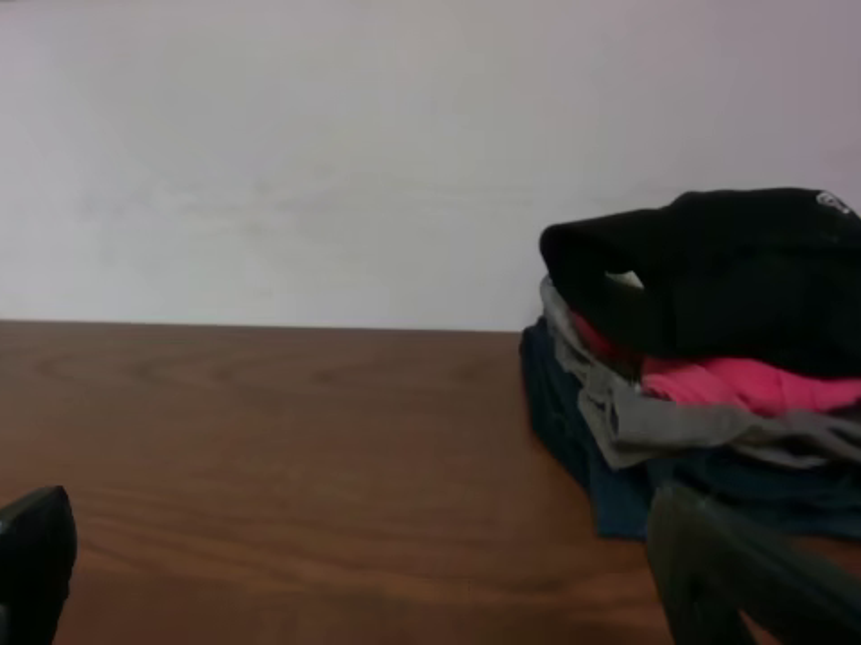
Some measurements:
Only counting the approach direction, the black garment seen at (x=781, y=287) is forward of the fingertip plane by 25.1cm.
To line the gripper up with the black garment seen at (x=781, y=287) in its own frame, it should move 25.2cm right and 5.4cm down.
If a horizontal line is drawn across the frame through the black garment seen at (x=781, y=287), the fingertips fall below it.
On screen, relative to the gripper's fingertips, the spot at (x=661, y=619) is lower.
